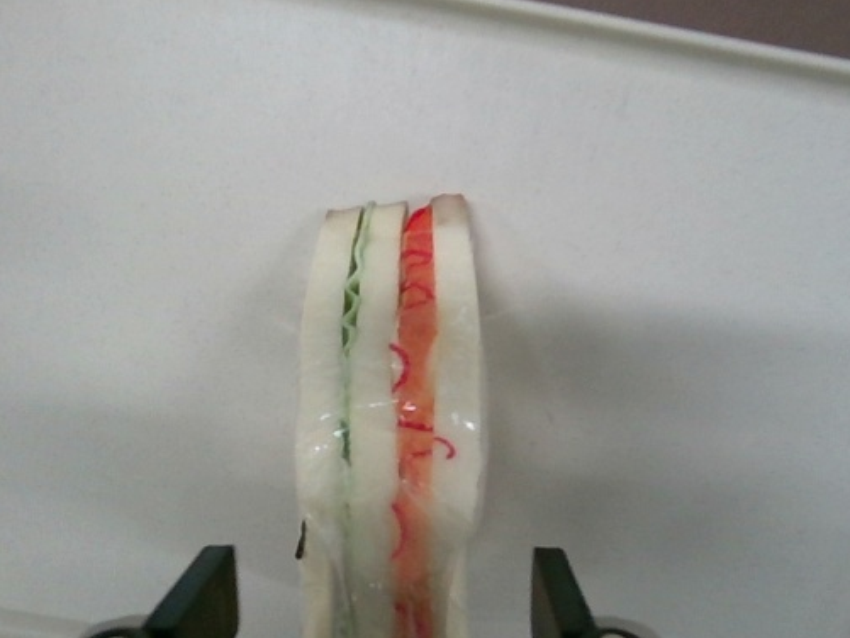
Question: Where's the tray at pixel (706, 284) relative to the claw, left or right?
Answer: Right

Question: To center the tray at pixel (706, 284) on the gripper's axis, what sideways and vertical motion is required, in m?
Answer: 0.102 meters right, 0.067 meters up

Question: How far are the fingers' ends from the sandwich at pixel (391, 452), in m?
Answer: 0.029 meters

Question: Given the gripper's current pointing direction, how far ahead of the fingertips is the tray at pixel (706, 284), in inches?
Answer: 2.6 inches

